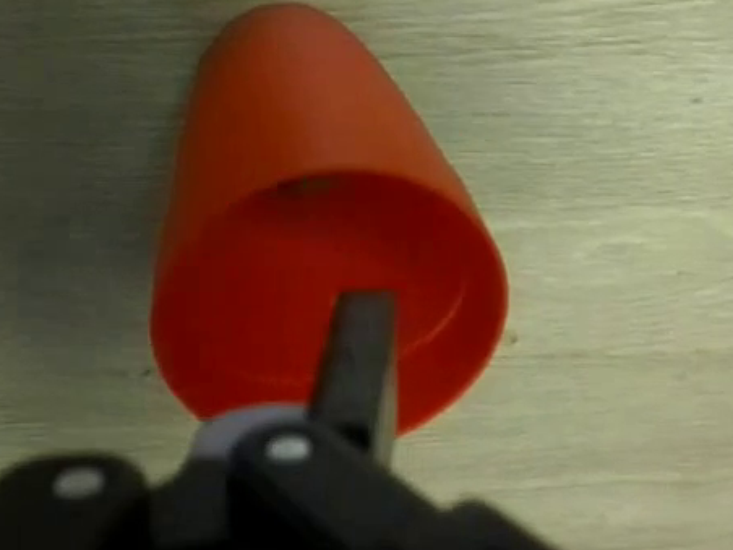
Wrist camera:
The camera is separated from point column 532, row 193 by 16.5 inches.
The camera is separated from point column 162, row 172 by 15.5 inches.
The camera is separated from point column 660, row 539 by 20.8 inches.
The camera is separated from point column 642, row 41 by 15.5 inches.
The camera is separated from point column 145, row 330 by 16.7 inches.
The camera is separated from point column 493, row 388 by 18.3 inches.
